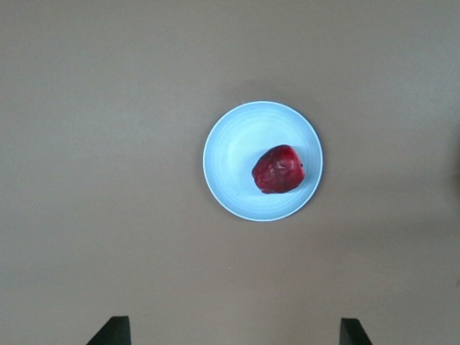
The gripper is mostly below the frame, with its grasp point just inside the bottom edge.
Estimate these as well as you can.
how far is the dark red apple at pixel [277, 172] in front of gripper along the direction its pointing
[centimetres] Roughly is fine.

40 cm

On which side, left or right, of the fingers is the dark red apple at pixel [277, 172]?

right

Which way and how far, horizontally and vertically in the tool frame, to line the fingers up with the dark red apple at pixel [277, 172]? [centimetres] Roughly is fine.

4 cm to the right, then 8 cm up

